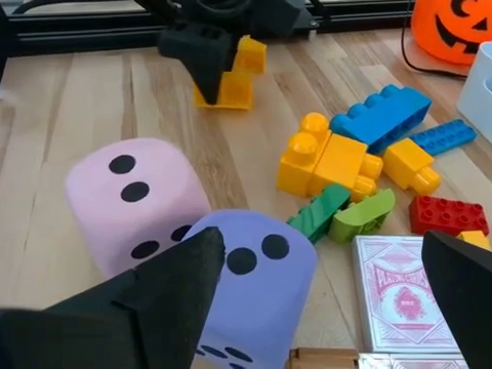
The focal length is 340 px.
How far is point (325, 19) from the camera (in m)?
0.534
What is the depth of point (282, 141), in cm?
37.2
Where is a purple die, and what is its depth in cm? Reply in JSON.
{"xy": [247, 337], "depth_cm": 16.7}
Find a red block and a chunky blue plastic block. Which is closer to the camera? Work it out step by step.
Red block: pixel (446, 215), depth ≈ 30.1 cm
Chunky blue plastic block: pixel (448, 136), depth ≈ 38.6 cm
Comparison: 30.1 < 38.6
Closer to the camera: red block
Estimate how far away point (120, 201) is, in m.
0.206
